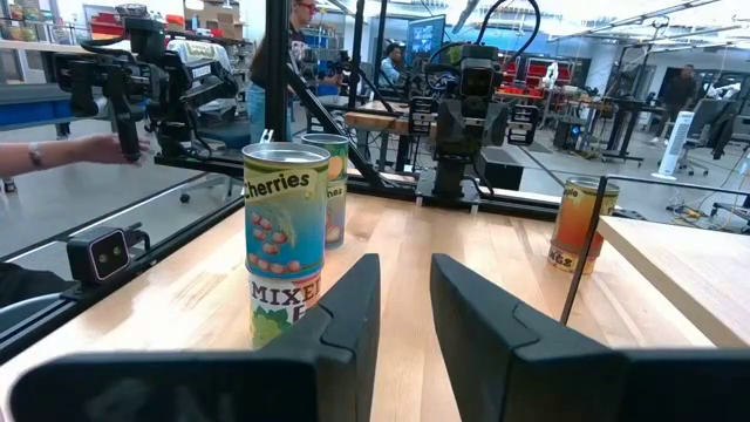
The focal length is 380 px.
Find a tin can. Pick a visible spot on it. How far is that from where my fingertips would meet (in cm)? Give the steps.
Where the fingertips would meet: pixel (411, 275), depth ≈ 10.9 cm
Tin can: pixel (285, 164), depth ≈ 27.0 cm
Ahead = object depth − fingertip depth = 27.0 − 10.9 = 16.1 cm
Right of the fingertips ≈ -7.4 cm
Down from the fingertips ≈ -5.2 cm
Distance = √(ahead² + right² + down²) = √(16.1² + (-7.4)² + (-5.2)²) = 18.5 cm
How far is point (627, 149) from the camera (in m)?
5.06
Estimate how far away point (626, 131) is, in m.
4.98
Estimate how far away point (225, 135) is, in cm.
293.2
